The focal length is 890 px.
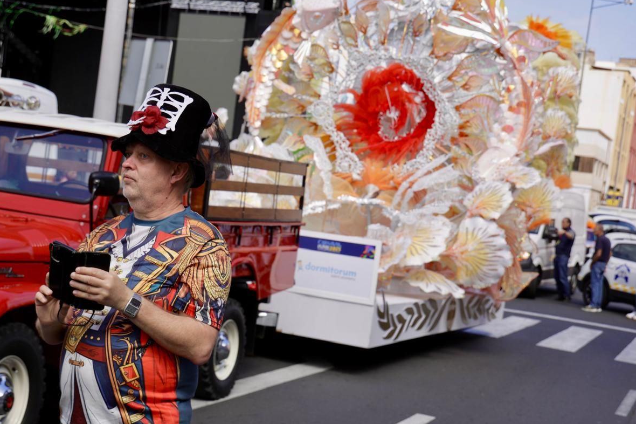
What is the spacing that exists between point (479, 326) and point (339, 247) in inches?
204

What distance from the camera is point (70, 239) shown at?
570 cm

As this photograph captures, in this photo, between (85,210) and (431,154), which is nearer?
(85,210)

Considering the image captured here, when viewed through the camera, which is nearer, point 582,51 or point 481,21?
point 481,21

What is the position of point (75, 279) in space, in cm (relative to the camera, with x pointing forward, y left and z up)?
(230, 64, -18)

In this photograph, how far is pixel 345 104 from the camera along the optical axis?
11.7 m

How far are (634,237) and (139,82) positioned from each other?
15.5 meters

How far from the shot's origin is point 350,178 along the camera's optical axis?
11.5m

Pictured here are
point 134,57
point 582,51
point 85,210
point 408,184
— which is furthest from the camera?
point 582,51

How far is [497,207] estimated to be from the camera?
35.8 feet

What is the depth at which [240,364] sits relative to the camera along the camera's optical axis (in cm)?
872

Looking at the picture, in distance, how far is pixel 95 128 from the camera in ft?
20.4

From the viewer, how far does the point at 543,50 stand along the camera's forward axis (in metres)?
12.0

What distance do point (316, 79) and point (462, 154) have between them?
213 cm

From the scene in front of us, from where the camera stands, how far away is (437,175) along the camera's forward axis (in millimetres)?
10931

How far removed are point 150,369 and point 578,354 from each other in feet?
36.9

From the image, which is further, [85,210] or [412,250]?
[412,250]

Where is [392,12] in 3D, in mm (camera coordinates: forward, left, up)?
(11225, -929, 2510)

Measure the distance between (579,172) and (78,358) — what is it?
6253cm

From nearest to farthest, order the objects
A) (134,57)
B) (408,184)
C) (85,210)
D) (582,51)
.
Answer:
1. (85,210)
2. (134,57)
3. (408,184)
4. (582,51)

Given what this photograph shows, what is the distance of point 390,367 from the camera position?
10.2m

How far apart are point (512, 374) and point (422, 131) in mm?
3220

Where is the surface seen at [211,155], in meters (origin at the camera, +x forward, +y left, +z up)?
(2.93, 0.35, 0.19)
